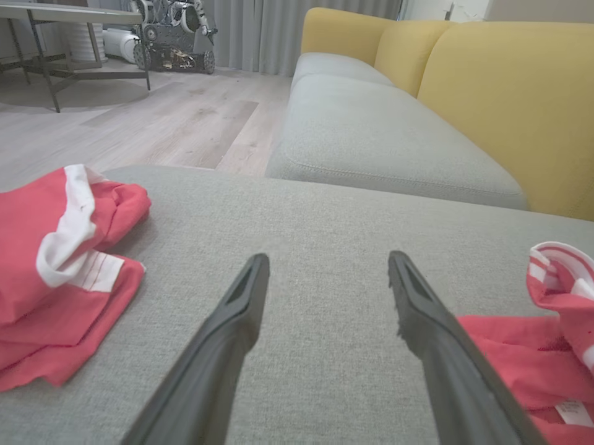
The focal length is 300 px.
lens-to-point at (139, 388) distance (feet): 0.6
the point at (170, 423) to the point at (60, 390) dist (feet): 0.6
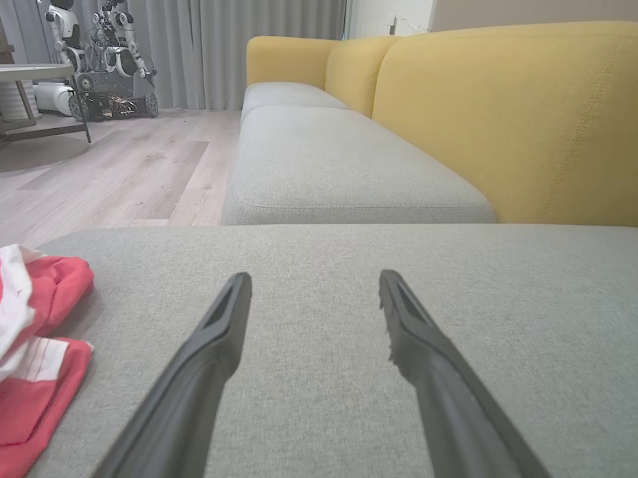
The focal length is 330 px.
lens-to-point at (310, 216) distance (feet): 2.0
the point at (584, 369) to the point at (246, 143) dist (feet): 2.9
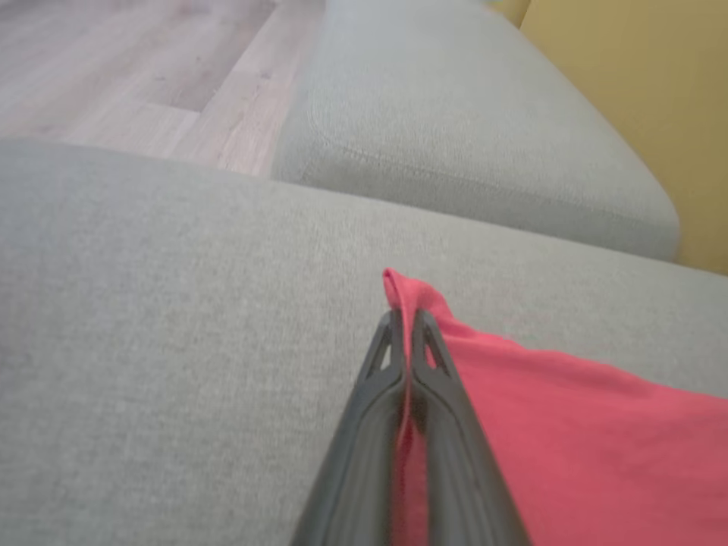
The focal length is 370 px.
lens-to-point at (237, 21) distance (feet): 5.1
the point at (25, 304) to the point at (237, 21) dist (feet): 5.8
